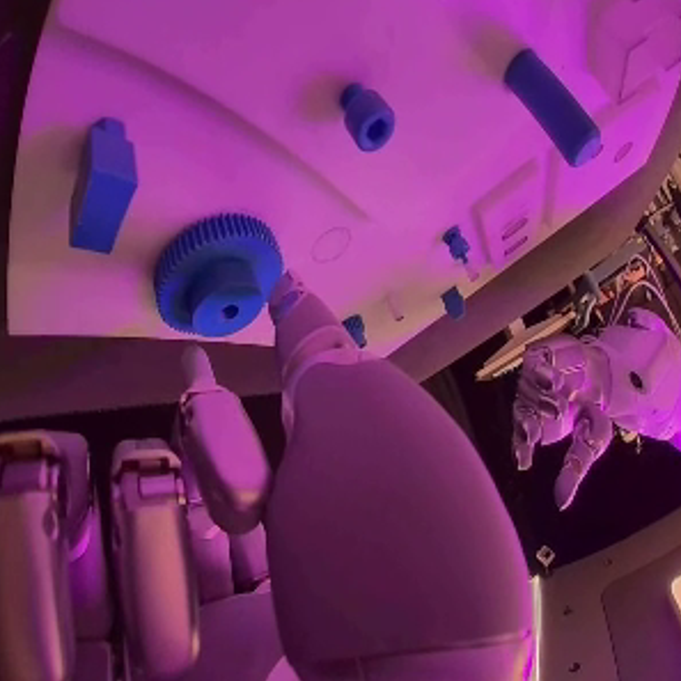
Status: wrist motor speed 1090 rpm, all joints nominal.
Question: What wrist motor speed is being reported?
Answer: 1090 rpm

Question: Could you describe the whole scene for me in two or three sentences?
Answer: A robotic hand reaches toward a pale surface where several blue parts are set out, including a toothed wheel, a rectangular block and a rod. Another robotic hand is visible on the right, near some wires and equipment. Everything is bathed in pink and purple light.

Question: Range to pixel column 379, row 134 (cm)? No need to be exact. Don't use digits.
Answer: Nine centimetres.

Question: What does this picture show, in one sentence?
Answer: It shows a robotic hand close to a collection of blue mechanical-looking parts on a light surface under purple lighting, with a second robotic hand off to the side.

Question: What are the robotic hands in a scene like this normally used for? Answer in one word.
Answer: Grasping

